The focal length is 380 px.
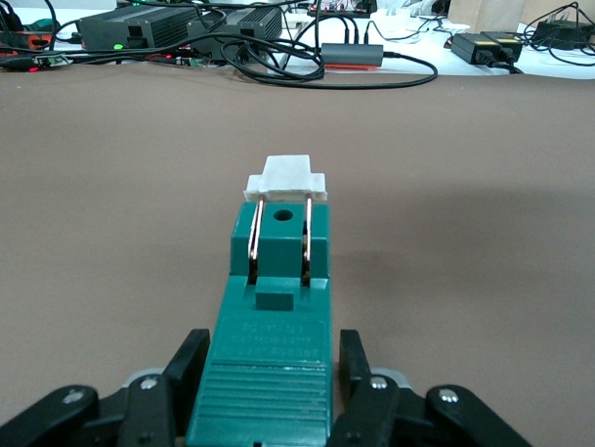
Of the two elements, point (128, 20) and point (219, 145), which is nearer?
point (219, 145)

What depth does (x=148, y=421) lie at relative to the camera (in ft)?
0.30

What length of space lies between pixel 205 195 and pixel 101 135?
16.1 centimetres

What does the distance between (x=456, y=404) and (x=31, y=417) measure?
4.43 inches

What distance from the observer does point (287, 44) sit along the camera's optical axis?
1.978 feet

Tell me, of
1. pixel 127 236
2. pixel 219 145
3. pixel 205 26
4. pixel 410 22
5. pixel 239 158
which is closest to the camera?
pixel 127 236

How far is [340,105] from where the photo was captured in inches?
16.94

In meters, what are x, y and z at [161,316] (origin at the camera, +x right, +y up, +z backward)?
(-0.066, -0.045, -0.184)

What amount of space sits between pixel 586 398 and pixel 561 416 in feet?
0.05

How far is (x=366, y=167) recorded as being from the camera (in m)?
0.31

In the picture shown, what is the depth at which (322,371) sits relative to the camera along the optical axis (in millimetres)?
126

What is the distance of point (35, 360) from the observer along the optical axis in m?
0.17

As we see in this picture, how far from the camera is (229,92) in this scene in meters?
0.47

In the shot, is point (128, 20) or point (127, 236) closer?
point (127, 236)

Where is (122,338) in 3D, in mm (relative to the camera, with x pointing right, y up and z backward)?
(-80, -53, -174)

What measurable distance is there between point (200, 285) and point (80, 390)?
0.09 meters

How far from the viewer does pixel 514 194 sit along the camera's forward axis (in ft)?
0.90

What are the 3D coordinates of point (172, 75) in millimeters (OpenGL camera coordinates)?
(-173, 204, -525)

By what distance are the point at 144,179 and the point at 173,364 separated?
198mm

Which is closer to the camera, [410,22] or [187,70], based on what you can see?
[187,70]

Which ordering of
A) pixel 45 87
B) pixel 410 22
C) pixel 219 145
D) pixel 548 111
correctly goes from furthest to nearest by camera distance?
pixel 410 22
pixel 45 87
pixel 548 111
pixel 219 145

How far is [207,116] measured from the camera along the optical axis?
39.9 cm

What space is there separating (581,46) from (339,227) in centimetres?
73.4
